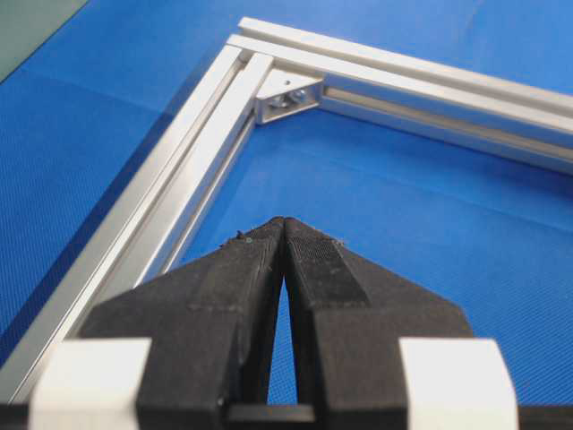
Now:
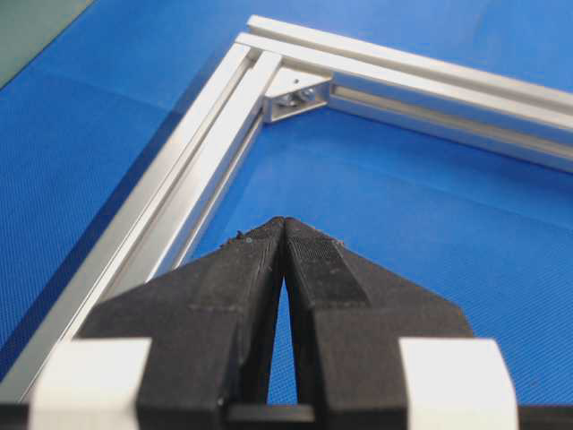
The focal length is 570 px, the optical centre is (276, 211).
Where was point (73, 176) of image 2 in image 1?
[65, 177]
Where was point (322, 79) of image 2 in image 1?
[314, 80]
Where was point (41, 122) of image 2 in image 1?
[32, 123]
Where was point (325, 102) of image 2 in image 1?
[317, 103]
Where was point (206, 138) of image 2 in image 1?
[198, 138]
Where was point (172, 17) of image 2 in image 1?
[164, 19]
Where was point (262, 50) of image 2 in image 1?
[254, 52]
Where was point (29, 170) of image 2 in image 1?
[19, 171]
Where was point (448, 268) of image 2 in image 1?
[440, 268]
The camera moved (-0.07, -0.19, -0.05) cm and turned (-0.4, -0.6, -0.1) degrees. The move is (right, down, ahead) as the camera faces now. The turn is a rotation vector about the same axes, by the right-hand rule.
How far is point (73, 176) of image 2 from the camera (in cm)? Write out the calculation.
Match in image 1: (65, 177)
Lens distortion: small
With the camera's turn undone = (65, 177) rotated by (0.4, 0.6, 0.1) degrees = (72, 173)
Shift in y = 173 − 176 = -3 px, too small to triangulate
Depth ≈ 28.6 cm
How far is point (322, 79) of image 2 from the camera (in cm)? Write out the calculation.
Match in image 1: (314, 80)
Lens distortion: small
With the camera's turn undone = (314, 80) rotated by (0.4, 0.6, 0.1) degrees = (320, 76)
Shift in y = 76 − 79 = -3 px, too small to triangulate
Depth ≈ 30.4 cm
